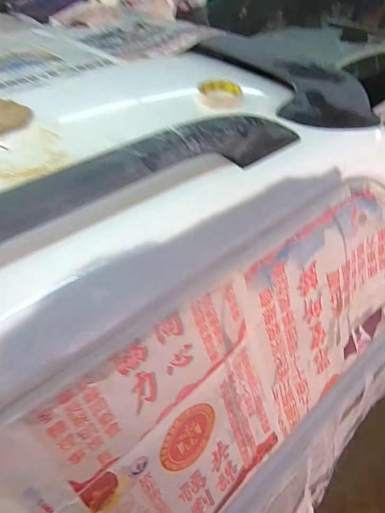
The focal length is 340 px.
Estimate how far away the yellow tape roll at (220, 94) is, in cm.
64.8
